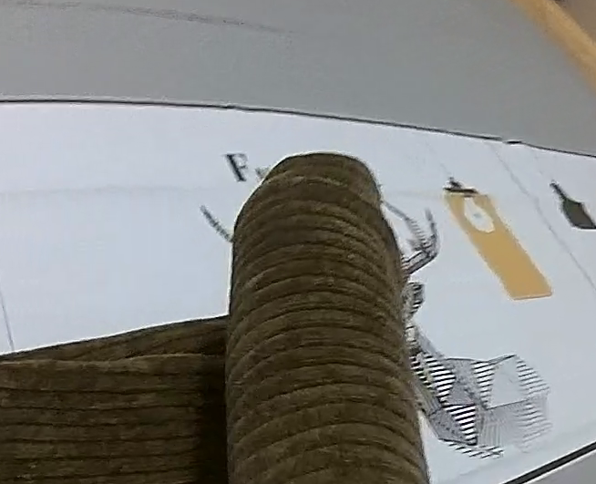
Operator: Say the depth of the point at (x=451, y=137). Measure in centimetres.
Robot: 62.9
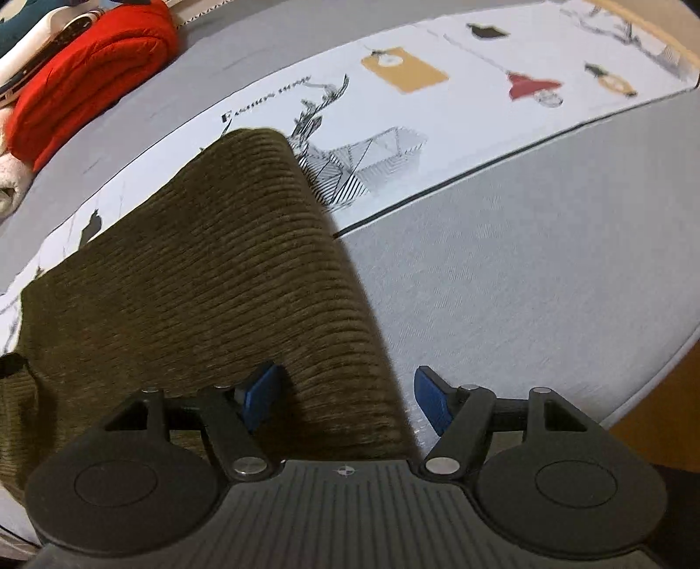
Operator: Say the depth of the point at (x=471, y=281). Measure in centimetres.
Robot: 16.4
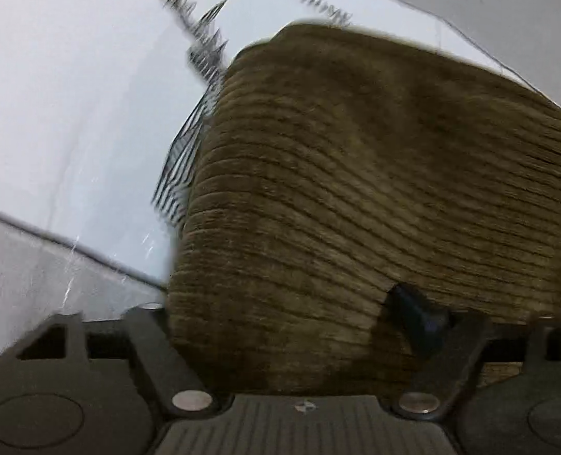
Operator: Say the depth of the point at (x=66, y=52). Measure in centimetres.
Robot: 20.2
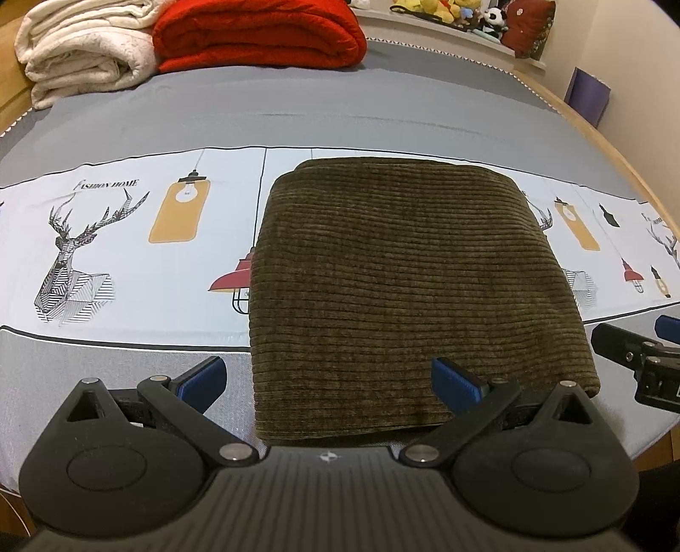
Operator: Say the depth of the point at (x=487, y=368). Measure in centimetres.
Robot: 20.6
